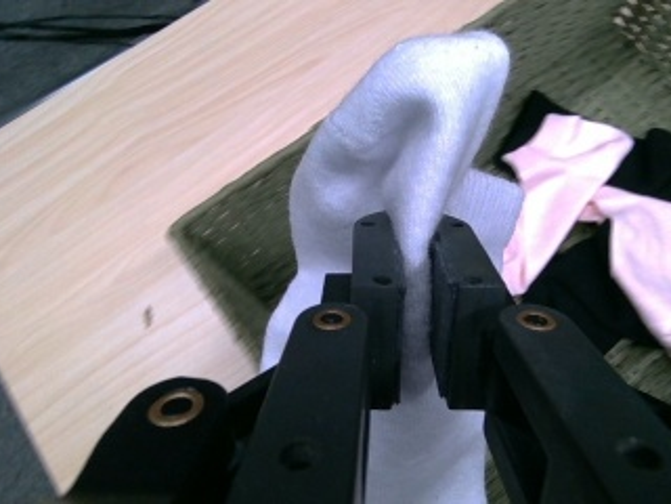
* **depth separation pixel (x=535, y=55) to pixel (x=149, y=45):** 3.8 inches
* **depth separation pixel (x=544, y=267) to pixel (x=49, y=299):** 2.3 inches
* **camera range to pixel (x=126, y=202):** 15.4 inches
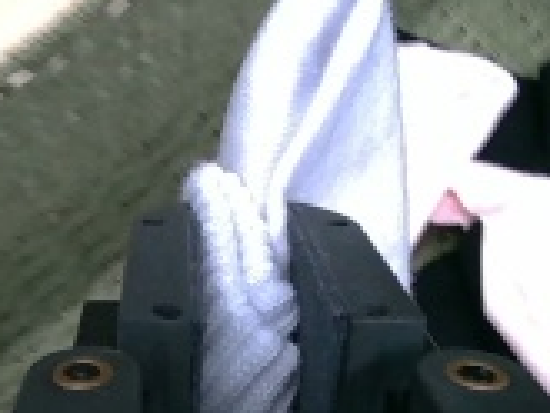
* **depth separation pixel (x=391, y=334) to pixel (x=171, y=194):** 9.8 inches
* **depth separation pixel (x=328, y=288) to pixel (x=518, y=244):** 8.7 inches
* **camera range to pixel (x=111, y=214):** 12.8 inches
